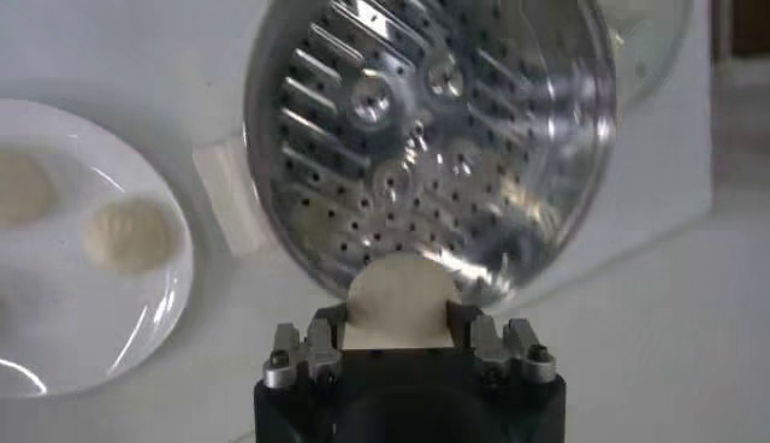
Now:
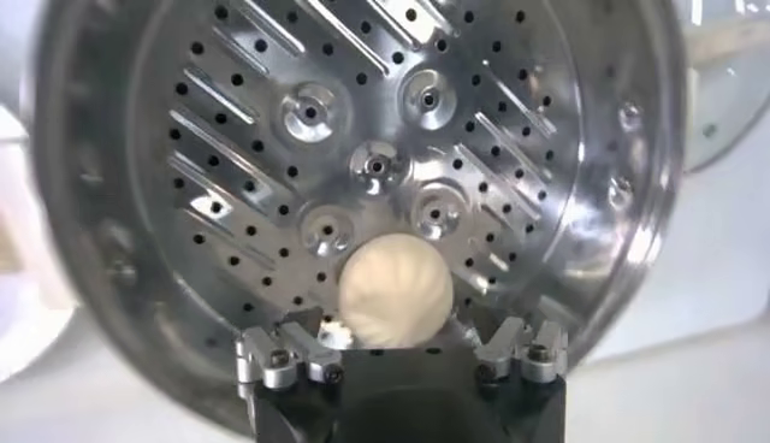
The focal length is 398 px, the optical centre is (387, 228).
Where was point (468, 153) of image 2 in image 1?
[476, 111]
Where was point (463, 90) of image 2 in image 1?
[466, 68]
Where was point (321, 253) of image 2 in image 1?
[390, 198]
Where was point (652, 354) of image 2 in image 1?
[632, 256]
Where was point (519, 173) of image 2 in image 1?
[512, 120]
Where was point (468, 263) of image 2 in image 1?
[488, 189]
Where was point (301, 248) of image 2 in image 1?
[375, 197]
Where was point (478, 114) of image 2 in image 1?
[479, 83]
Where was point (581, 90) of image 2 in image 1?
[544, 55]
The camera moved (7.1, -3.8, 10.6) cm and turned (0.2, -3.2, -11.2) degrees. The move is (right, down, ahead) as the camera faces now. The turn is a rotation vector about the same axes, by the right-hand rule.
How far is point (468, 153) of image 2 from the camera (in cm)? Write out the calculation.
Same point in image 1: (476, 111)
Lens distortion: small
Corrected for the turn = (476, 111) rotated by (-0.2, 3.2, 11.2) degrees = (521, 133)
Parallax in x = 521 - 468 = 53 px
Pixels from centre = 521 - 387 = 134 px
Depth = (focal length * move right - pixels from centre * move ahead) / parallax = (398 * 7.1 - 134 * 10.6) / 53 = (2825.8 - 1420.4) / 53 = 1405.4 / 53 = 26.5 cm
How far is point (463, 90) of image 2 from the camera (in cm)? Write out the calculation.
Same point in image 1: (466, 68)
Lens distortion: small
Corrected for the turn = (466, 68) rotated by (-0.2, 3.2, 11.2) degrees = (519, 88)
Parallax in x = 519 - 463 = 56 px
Pixels from centre = 519 - 387 = 132 px
Depth = (focal length * move right - pixels from centre * move ahead) / parallax = (398 * 7.1 - 132 * 10.6) / 56 = (2825.8 - 1399.2) / 56 = 1426.6 / 56 = 25.5 cm
